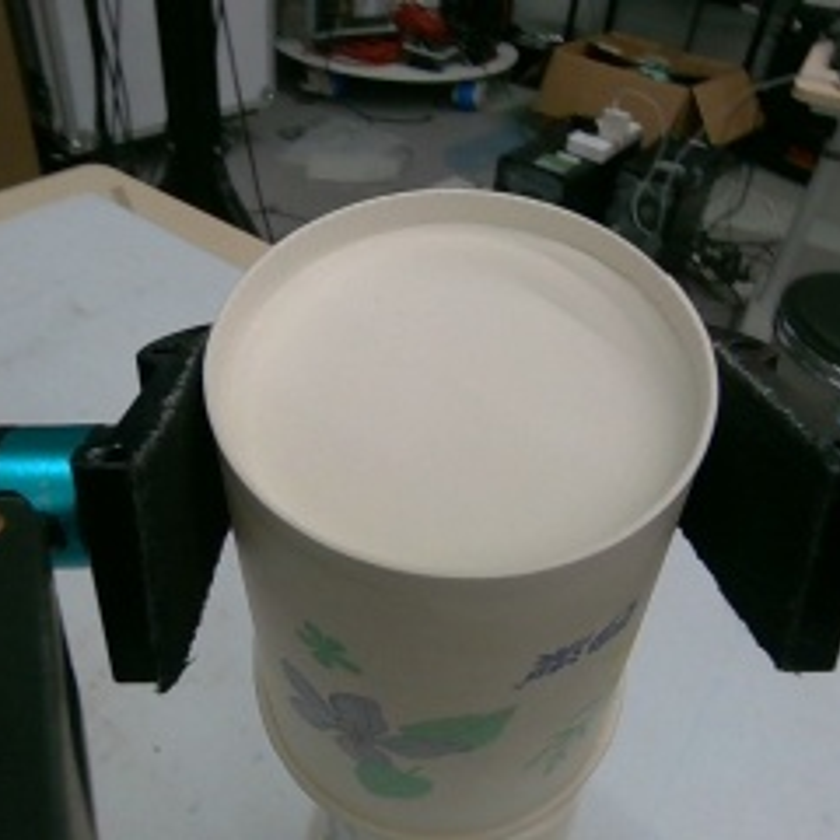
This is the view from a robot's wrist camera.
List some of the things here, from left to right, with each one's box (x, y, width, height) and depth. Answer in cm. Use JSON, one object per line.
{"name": "cardboard box", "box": [536, 32, 227, 115], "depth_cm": 243.9}
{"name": "white power adapter", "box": [567, 130, 53, 34], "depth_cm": 167.7}
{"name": "white power adapter", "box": [595, 105, 45, 45], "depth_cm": 172.7}

